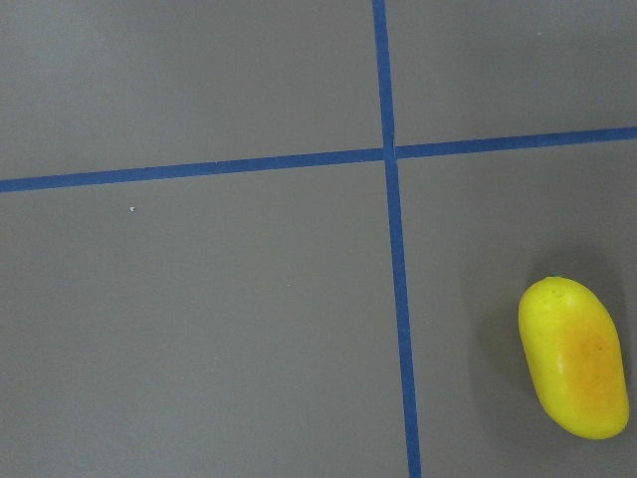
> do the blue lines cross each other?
yes, they do
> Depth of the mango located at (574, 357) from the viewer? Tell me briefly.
The depth is 32.7 centimetres.
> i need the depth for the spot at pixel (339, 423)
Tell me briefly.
It's roughly 38.1 centimetres from the lens.
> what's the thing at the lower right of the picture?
a yellow mango-like fruit
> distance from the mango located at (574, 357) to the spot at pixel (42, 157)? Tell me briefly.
Roughly 42.7 centimetres in a straight line.
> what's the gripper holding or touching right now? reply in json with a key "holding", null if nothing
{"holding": null}
